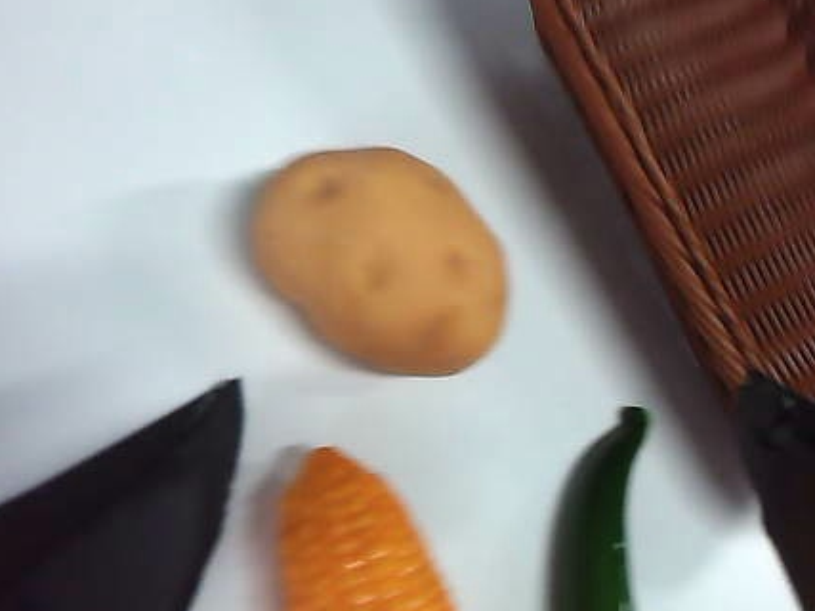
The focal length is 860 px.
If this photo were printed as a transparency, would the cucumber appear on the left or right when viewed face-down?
left

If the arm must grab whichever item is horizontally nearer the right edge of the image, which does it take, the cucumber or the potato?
the cucumber

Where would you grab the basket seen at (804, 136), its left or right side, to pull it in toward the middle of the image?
left

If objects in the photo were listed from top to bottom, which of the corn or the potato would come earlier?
the potato

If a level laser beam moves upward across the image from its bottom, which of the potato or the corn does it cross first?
the corn

